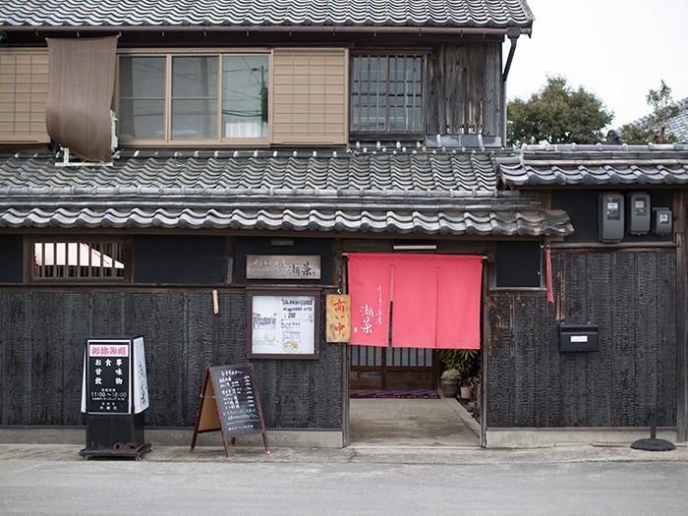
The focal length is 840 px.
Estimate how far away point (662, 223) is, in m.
11.531
